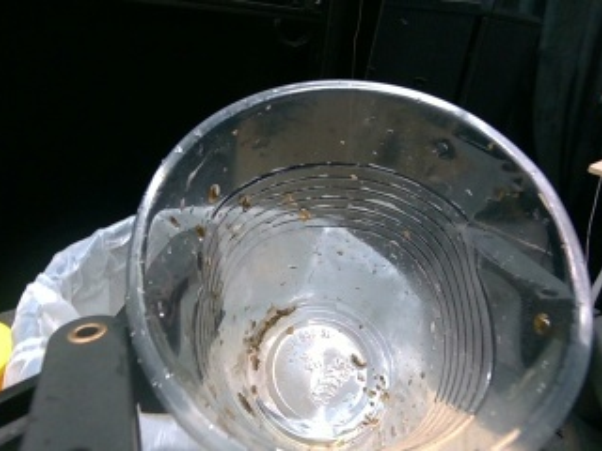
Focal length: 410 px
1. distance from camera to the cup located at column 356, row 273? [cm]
approximately 15.8 cm
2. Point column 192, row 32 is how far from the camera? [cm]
approximately 132.0 cm
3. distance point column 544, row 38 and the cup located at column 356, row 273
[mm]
approximately 2215 mm
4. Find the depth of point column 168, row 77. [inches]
approximately 52.5 in
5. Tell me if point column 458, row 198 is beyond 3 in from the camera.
yep
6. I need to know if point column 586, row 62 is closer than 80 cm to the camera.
nope
